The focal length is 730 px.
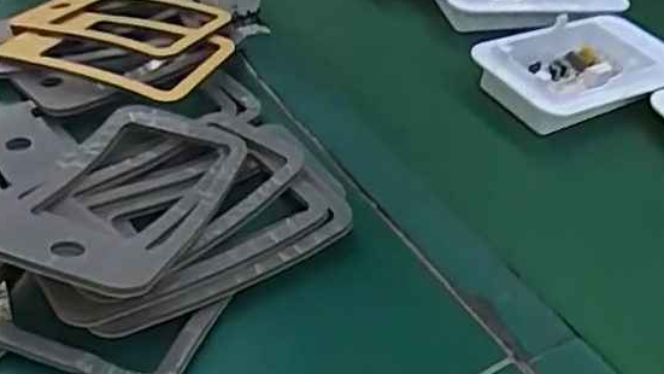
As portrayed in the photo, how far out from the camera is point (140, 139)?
1.632ft

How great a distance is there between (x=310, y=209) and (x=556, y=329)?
159 millimetres

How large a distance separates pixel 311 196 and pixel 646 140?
27.1 cm

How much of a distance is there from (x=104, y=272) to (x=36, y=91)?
0.811 feet

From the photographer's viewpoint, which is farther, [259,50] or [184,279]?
[259,50]

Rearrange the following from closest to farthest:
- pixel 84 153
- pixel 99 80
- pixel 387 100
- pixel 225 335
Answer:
pixel 225 335, pixel 84 153, pixel 99 80, pixel 387 100

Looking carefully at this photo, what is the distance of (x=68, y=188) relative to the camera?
0.440m

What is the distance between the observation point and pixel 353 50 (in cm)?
66.1

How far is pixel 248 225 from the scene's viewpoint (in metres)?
0.442

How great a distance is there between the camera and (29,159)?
480 millimetres

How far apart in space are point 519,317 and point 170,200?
0.222m

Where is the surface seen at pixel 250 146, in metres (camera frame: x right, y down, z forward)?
(-0.055, -0.027, 0.490)

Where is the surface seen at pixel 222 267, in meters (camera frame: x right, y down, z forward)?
(-0.063, 0.046, 0.415)

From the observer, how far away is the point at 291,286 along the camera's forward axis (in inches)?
16.80

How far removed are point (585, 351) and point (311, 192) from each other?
0.605ft

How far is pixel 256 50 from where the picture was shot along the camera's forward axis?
625mm

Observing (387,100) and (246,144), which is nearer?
(246,144)

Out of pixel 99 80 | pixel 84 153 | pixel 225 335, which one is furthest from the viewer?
pixel 99 80

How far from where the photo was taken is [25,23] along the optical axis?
61.2 centimetres

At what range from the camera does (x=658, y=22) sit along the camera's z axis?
75.5cm

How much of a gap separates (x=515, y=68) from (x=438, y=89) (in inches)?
2.73

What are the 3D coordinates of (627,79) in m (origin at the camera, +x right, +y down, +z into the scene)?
(0.233, -0.085, 0.588)

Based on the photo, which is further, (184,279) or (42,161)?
(42,161)
